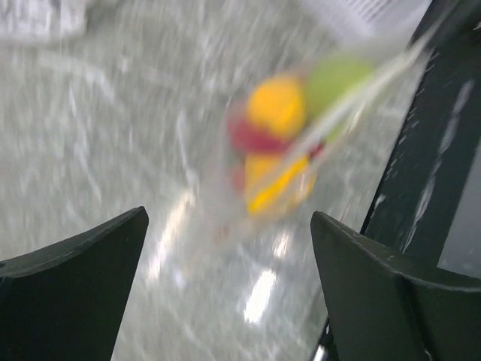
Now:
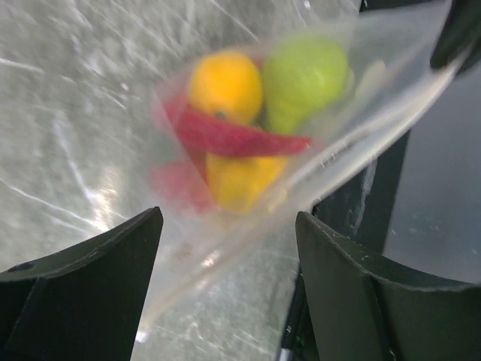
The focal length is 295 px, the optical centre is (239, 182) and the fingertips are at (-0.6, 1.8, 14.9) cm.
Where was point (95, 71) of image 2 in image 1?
[211, 89]
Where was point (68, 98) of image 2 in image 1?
[189, 107]
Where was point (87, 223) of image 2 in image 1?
[182, 194]
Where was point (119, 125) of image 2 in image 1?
[219, 129]
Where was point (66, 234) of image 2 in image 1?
[166, 199]
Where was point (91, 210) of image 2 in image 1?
[187, 184]
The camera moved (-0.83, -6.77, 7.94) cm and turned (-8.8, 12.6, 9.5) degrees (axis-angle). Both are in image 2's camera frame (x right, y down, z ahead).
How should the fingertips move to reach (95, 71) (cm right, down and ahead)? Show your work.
Match in image 1: (211, 89)
Lens distortion: small
With the camera's turn undone = (211, 89) rotated by (8.8, -12.6, -9.5) degrees = (118, 42)
Disparity in y = 42 − 71 = -29 px
Pixels from centre = 42 − 182 = -140 px
Depth = (focal length × move down − pixels from centre × move ahead) / disparity = (295 × (-6.77) − (-140) × 7.94) / (-29) = (-1997.15 − (-1111.6)) / (-29) = -885.55 / (-29) = 30.5 cm
Right of the camera ≈ -15.1 cm
Down from the camera ≈ -11.6 cm
From the fingertips = (right, down, depth) − fingertips = (-15.1, -11.6, 30.5) − (-0.6, 1.8, 14.9) = (-14.5, -13.4, 15.6) cm
Would the fingertips close on that exact spot? no
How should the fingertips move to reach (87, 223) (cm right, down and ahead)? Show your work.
Match in image 1: (182, 194)
Lens distortion: small
With the camera's turn undone = (182, 194) rotated by (8.8, -12.6, -9.5) degrees = (110, 163)
Disparity in y = 163 − 223 = -60 px
Pixels from centre = 163 − 182 = -19 px
Depth = (focal length × move down − pixels from centre × move ahead) / disparity = (295 × (-6.77) − (-19) × 7.94) / (-60) = (-1997.15 − (-150.86)) / (-60) = -1846.29 / (-60) = 30.8 cm
Right of the camera ≈ -16.0 cm
Down from the camera ≈ 4.4 cm
From the fingertips = (right, down, depth) − fingertips = (-16.0, 4.4, 30.8) − (-0.6, 1.8, 14.9) = (-15.4, 2.6, 15.9) cm
Would the fingertips close on that exact spot? no
